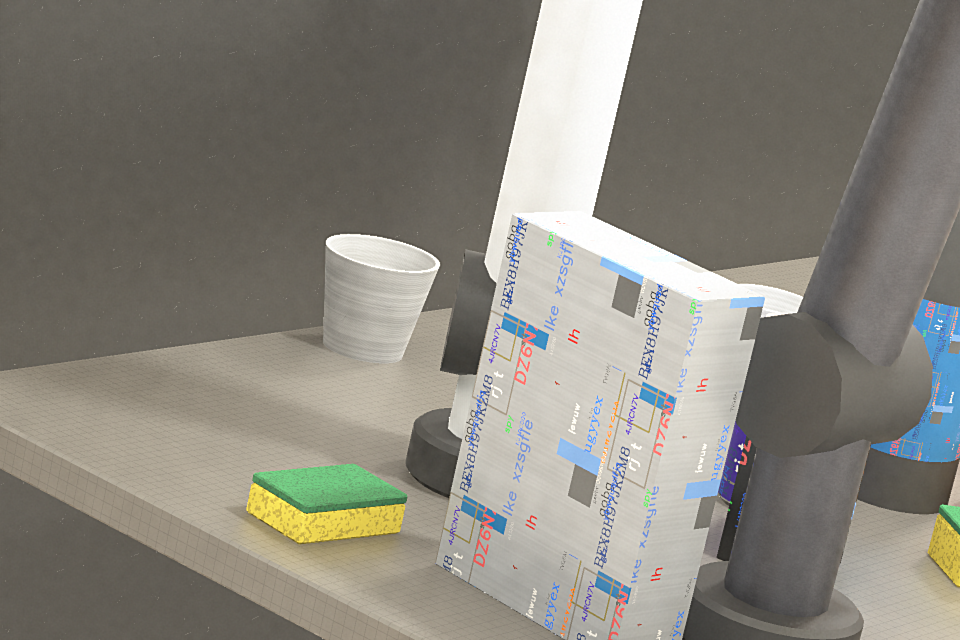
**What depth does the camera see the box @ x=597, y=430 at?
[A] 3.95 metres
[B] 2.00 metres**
B

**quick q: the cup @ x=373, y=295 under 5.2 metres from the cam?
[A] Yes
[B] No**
A

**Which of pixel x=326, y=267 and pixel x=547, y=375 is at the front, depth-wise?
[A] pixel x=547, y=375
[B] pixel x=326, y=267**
A

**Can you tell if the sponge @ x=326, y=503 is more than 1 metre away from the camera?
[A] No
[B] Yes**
B

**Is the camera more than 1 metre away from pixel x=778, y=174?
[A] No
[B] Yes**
B

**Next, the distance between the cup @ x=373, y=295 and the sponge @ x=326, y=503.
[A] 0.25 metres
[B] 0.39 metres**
B

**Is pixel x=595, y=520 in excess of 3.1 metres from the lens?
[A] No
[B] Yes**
A

